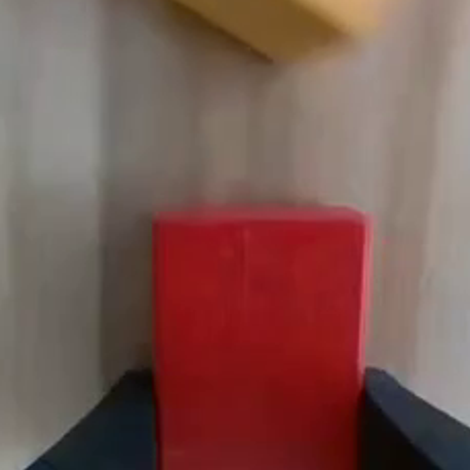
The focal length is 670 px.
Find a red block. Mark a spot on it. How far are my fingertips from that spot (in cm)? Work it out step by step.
Where the fingertips would meet: pixel (264, 400), depth ≈ 10.9 cm
Red block: pixel (259, 271), depth ≈ 8.8 cm
Forward = object depth - fingertip depth = 8.8 - 10.9 = -2.1 cm
Right of the fingertips ≈ -0.3 cm
Down from the fingertips ≈ -2.0 cm
Total distance = √(forward² + right² + down²) = √((-2.1)² + (-0.3)² + (-2.0)²) = 2.9 cm
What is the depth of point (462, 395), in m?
0.110
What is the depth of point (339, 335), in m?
0.091
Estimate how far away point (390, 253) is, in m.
0.102
